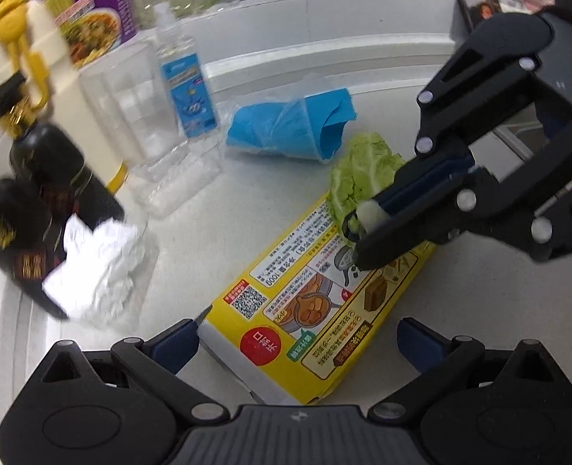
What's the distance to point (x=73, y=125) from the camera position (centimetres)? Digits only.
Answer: 18.6
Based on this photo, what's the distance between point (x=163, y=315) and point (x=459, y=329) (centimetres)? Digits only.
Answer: 17.4
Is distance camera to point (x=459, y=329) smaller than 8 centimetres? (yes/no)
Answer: No.
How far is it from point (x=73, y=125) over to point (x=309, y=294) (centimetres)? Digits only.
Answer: 21.7
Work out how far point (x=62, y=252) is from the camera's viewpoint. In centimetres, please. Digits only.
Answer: 15.6
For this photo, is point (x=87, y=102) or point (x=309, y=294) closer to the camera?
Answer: point (x=309, y=294)
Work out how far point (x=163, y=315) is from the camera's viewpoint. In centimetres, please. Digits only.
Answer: 17.4
